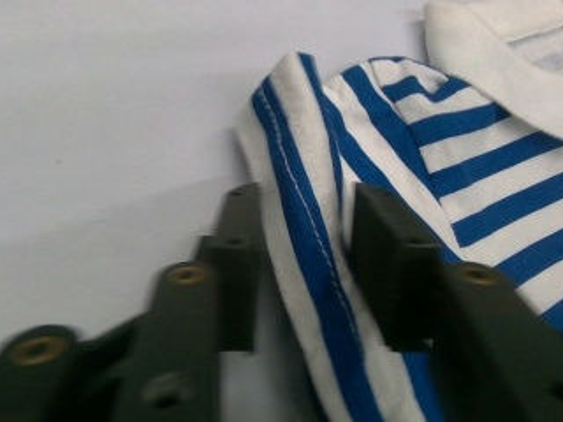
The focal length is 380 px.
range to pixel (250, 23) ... 15.0 centimetres.
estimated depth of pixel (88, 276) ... 9.5 centimetres.
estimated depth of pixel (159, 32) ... 13.7 centimetres.
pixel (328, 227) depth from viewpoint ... 9.3 centimetres.
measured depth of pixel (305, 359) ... 8.7 centimetres.
